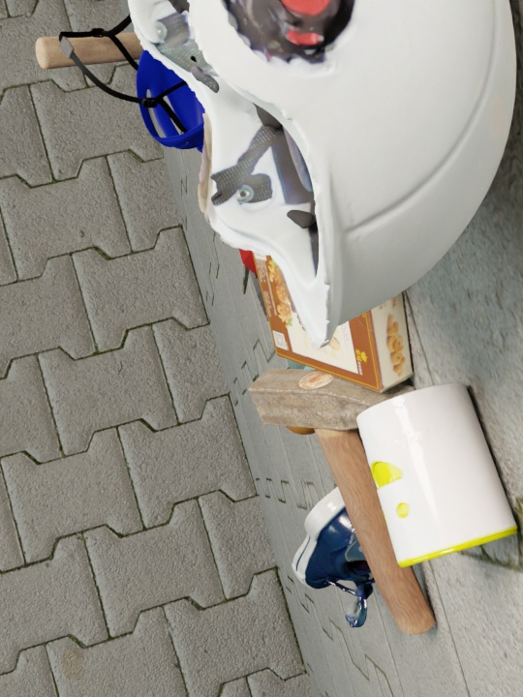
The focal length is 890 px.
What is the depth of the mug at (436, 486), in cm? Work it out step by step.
Edges: (410, 391), (458, 551)
Real span ≈ 11.4 cm
Span in pixels = √((458 - 410)² + (551 - 391)²) = 167 px
Distance from the camera = focal length × real span / span in pixels = 890 × 11.4 / 167 = 60.8 cm
